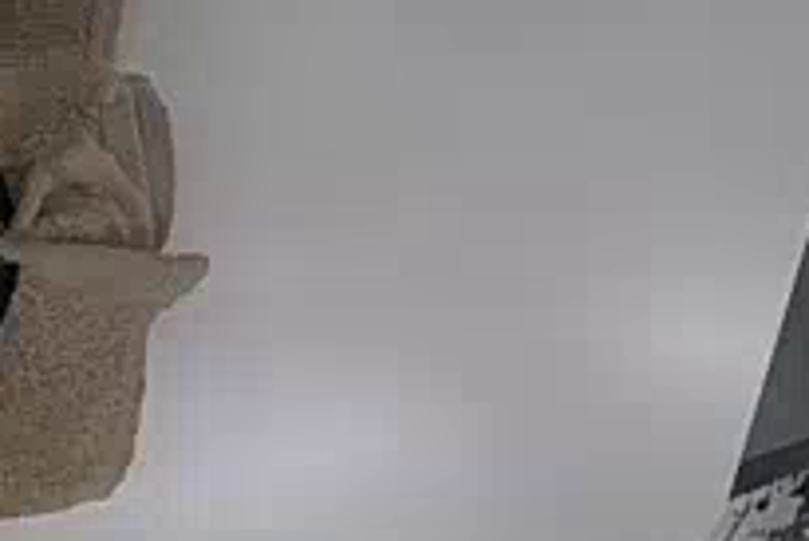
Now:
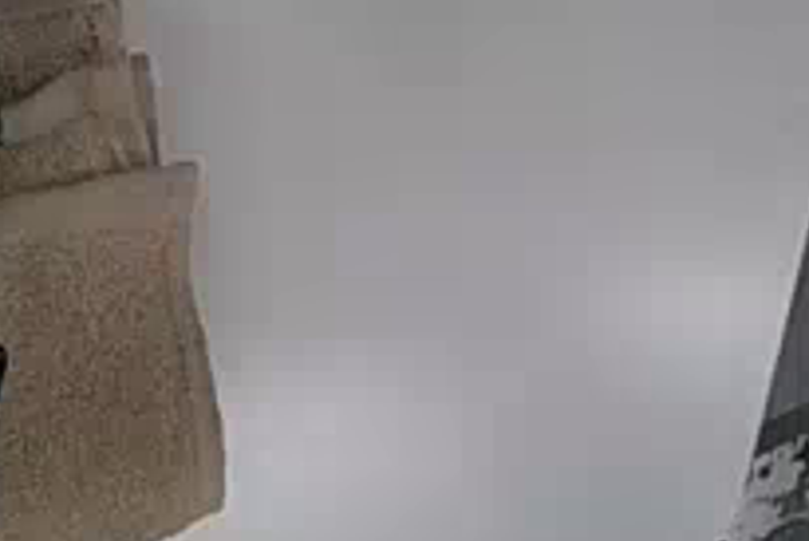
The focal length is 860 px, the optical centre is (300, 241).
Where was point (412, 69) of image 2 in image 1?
[418, 32]
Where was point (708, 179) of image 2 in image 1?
[708, 173]
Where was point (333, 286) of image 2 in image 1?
[328, 239]
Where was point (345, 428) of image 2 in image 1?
[332, 383]
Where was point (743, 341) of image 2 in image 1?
[736, 342]
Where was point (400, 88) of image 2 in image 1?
[405, 50]
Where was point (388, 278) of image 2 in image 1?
[383, 237]
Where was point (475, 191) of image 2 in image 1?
[474, 160]
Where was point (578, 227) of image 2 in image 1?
[574, 207]
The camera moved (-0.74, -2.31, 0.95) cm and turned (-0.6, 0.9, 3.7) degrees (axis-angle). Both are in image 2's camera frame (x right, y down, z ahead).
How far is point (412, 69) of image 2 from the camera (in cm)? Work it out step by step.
Same point in image 1: (418, 32)
Lens distortion: small
Without the rotation = (418, 32) rotated by (0.6, -0.9, -3.7) degrees = (391, 16)
Disparity in y = 16 - 69 = -53 px
Pixels from centre = 16 - 241 = -225 px
Depth = (focal length * move down - pixels from centre * move ahead) / disparity = (860 * (-2.31) - (-225) * 0.95) / (-53) = (-1986.6 - (-213.75)) / (-53) = -1772.85 / (-53) = 33.4 cm
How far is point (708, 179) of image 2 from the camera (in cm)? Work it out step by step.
Same point in image 1: (708, 173)
Lens distortion: small
Without the rotation = (708, 173) rotated by (0.6, -0.9, -3.7) degrees = (687, 139)
Disparity in y = 139 - 179 = -40 px
Pixels from centre = 139 - 241 = -102 px
Depth = (focal length * move down - pixels from centre * move ahead) / disparity = (860 * (-2.31) - (-102) * 0.95) / (-40) = (-1986.6 - (-96.9)) / (-40) = -1889.7 / (-40) = 47.2 cm
